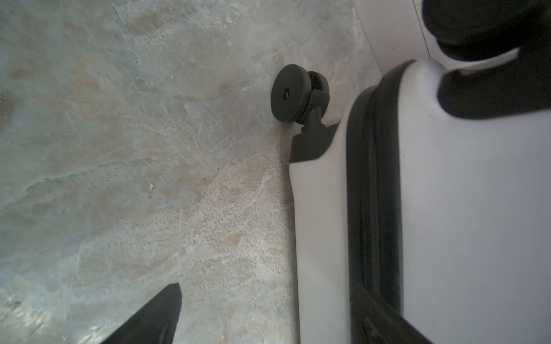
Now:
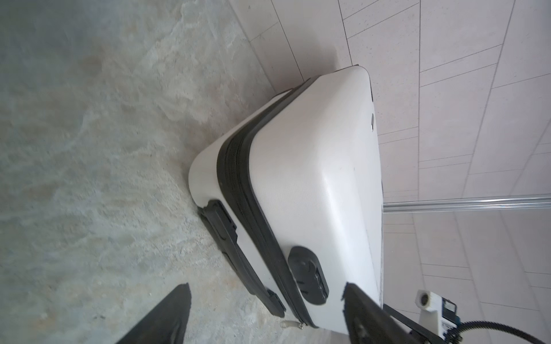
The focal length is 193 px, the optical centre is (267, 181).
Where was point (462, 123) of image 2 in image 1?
out of view
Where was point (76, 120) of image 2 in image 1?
[258, 179]
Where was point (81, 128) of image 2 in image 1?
[259, 186]
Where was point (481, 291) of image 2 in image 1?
out of view
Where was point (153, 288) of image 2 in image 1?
[282, 333]
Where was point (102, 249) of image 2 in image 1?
[257, 289]
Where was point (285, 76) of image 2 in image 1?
hidden
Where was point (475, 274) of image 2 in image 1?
out of view
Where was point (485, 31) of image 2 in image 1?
out of view
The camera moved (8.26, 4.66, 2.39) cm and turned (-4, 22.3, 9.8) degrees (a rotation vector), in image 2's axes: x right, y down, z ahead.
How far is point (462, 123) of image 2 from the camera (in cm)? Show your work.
Match in image 1: out of view, so can't triangulate
Depth by eye ≈ 54.0 cm
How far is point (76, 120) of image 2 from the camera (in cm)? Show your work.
Match in image 1: (258, 179)
Lens distortion: small
With the camera's turn undone = (258, 179) rotated by (4, -22.3, -9.8) degrees = (176, 173)
Shift in x = 176 - 76 = 100 px
Pixels from centre = 176 - 267 = -91 px
Depth = (focal length * move right - pixels from centre * move ahead) / shift = (193 * 8.26 - (-91) * 2.39) / 100 = (1594.18 - (-217.49)) / 100 = 1811.67 / 100 = 18.1 cm
